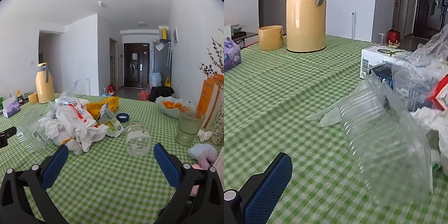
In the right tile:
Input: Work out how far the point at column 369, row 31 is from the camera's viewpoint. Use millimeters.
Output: about 2785 mm
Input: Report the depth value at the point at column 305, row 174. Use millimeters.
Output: about 232 mm
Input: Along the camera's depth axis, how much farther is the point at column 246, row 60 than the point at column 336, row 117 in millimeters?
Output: about 258 mm
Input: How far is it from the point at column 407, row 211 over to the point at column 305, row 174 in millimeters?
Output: about 127 mm
